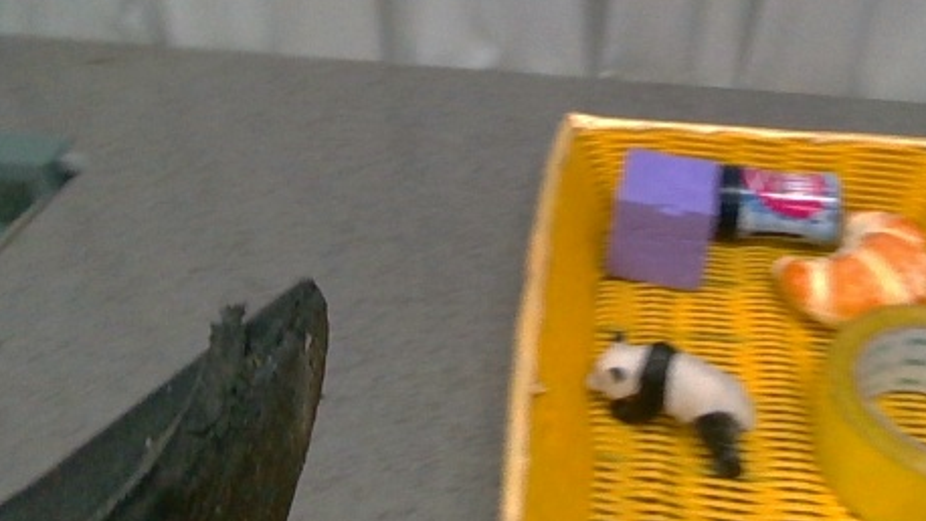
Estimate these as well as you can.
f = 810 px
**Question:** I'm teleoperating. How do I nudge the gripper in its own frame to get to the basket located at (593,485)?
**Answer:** 0.3 centimeters to the left, then 25.5 centimeters down, then 17.2 centimeters forward

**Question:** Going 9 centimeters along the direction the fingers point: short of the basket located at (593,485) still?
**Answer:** yes

